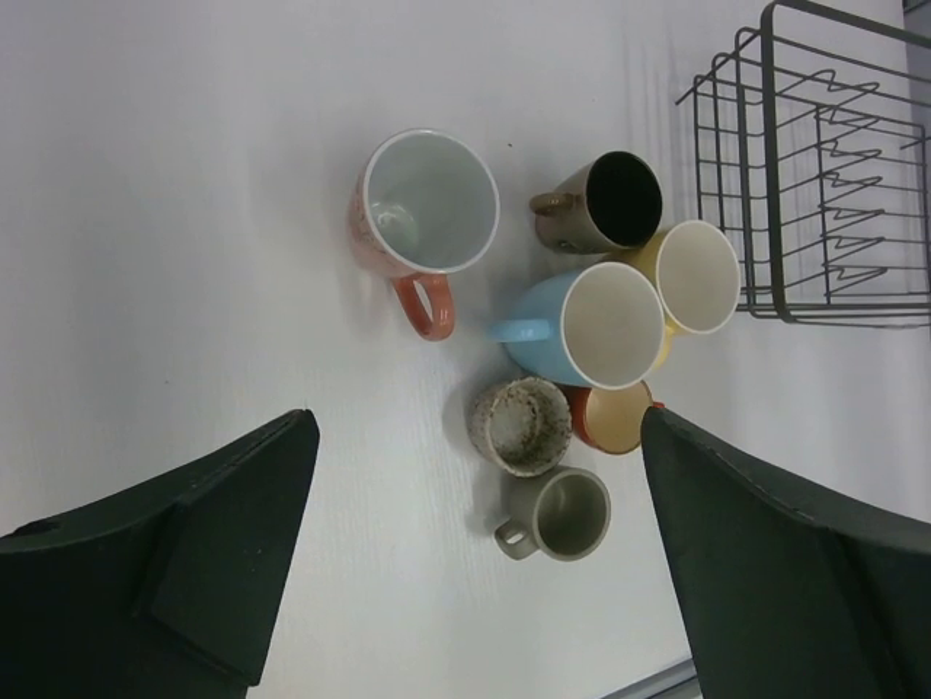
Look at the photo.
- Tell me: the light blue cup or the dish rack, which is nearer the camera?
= light blue cup
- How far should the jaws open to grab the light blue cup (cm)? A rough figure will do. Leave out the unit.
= 9
